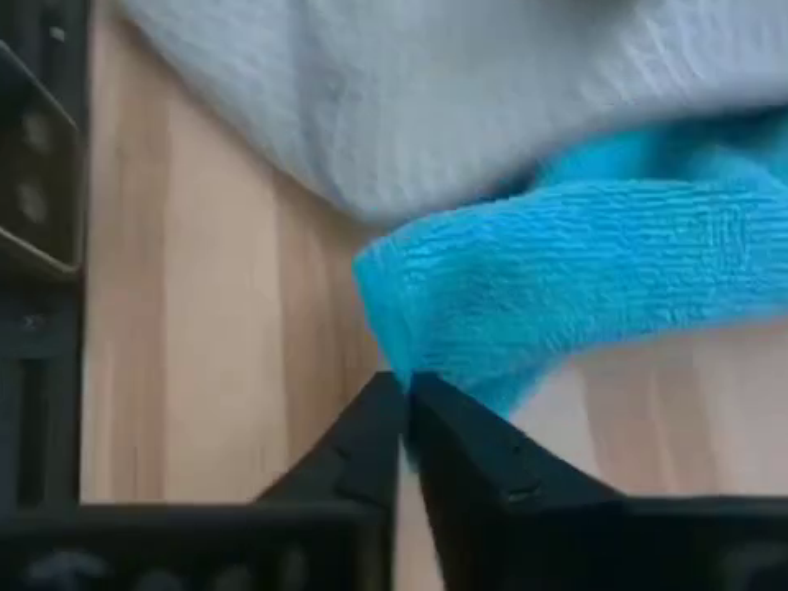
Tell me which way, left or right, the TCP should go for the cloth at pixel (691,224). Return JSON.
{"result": "right"}
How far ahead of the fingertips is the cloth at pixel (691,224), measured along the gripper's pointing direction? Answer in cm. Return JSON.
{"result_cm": 2.1}
